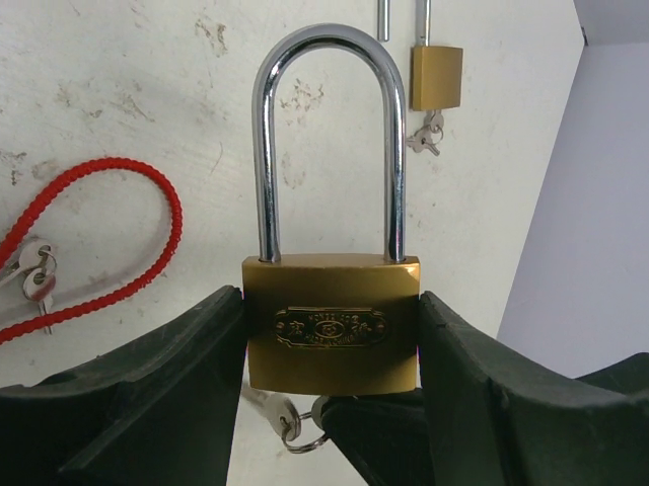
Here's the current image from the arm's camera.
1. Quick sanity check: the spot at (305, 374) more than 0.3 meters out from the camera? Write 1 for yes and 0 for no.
0
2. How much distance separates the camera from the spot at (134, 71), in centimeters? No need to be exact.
21 centimeters
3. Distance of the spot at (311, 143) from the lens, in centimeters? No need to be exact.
30 centimeters
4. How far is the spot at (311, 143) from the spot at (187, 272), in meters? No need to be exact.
0.12 meters
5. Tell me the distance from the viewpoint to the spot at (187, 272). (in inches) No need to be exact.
10 inches
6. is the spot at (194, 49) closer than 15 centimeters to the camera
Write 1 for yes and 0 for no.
0
